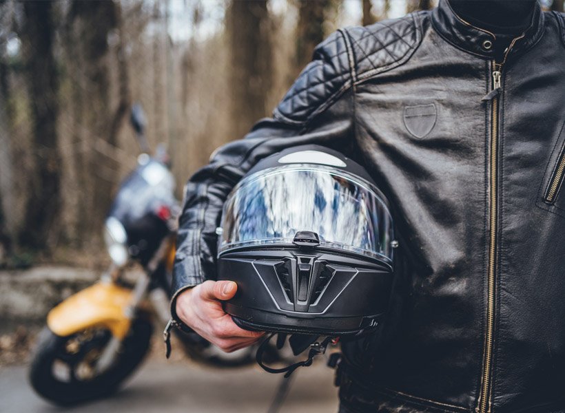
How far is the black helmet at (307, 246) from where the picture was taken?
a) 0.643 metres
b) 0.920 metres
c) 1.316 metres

b)

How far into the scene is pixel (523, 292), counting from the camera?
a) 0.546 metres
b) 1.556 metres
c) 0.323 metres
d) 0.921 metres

d)

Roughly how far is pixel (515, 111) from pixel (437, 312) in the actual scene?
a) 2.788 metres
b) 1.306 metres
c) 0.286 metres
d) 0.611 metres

c)

